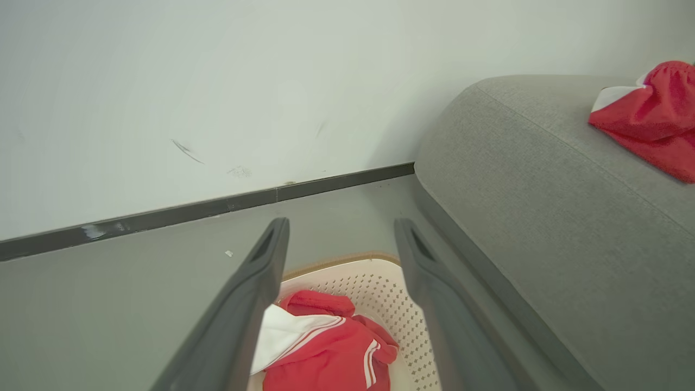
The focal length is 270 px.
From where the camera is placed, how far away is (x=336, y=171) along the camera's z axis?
2.226 ft

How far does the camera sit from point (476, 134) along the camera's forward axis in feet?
1.52

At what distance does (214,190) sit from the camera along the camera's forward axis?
0.56 m

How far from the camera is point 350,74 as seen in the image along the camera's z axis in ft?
1.64

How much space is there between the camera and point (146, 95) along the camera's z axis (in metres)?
0.39

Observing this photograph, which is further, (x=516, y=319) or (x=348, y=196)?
(x=348, y=196)

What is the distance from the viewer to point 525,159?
1.299 feet

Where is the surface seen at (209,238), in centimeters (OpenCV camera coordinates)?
(-28.3, 10.6, 54.9)

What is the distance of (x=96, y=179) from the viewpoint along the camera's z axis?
0.44 meters

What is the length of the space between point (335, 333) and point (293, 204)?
354mm

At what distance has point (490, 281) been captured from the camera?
52.6 centimetres

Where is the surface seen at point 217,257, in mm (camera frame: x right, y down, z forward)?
(-255, 138, 523)

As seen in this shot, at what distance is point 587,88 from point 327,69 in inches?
18.66

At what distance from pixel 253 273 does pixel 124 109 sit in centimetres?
45.5

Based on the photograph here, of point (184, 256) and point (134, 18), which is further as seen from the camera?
point (184, 256)

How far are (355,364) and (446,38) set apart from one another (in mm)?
599

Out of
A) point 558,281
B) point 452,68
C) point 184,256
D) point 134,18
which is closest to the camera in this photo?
point 134,18

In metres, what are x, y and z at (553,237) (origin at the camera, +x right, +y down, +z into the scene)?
(0.297, 0.071, 0.371)

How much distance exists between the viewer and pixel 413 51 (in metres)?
0.52

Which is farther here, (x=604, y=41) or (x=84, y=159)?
(x=604, y=41)

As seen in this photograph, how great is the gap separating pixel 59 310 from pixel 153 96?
0.39m

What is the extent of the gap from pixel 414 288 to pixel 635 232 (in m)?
0.39

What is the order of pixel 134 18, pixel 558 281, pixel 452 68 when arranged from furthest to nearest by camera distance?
pixel 452 68 > pixel 558 281 > pixel 134 18
